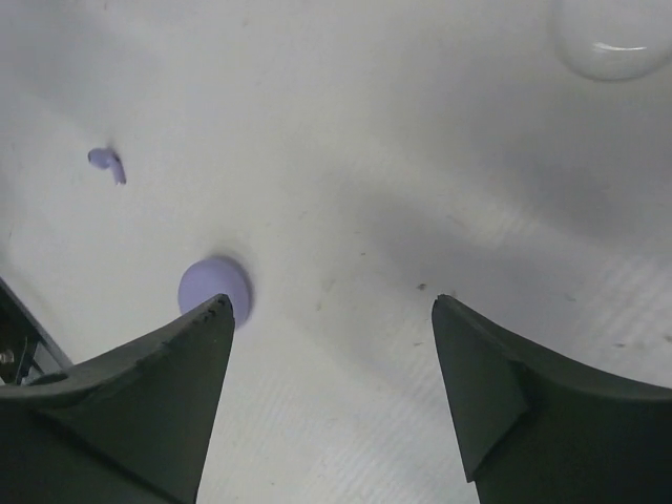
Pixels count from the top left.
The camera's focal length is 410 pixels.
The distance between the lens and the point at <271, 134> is 0.239m.
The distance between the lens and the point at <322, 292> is 0.231m.
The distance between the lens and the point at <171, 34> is 0.269m.
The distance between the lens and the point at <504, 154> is 0.183m.
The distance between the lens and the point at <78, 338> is 0.344m.
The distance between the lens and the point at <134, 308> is 0.307m.
